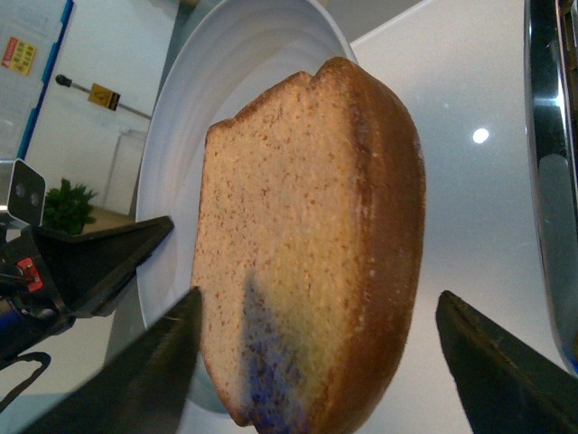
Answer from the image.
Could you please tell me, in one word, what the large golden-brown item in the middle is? Bread
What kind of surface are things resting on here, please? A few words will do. A smooth white tabletop
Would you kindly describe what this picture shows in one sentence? A slice of bread is seen up close in front of a white dish, with blurry dark gripper fingers at the bottom, a black robot gripper at the left and a green plant in the background.
How far away does the bread near x=307, y=235 sit from the point where this was shot (inches)? No need to be exact. 4 in
